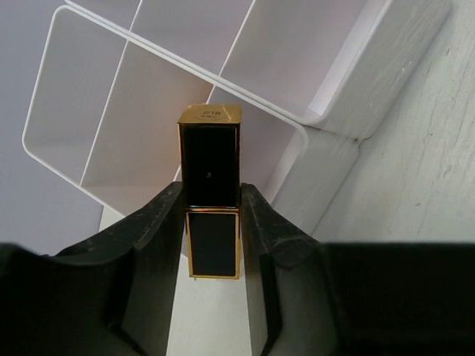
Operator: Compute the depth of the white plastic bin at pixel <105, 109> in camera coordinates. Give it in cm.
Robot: 18.7 cm.
